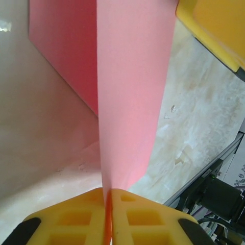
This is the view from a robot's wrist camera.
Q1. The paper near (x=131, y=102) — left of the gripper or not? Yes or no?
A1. No.

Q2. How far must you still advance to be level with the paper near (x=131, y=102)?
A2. Close to 0.040 metres.

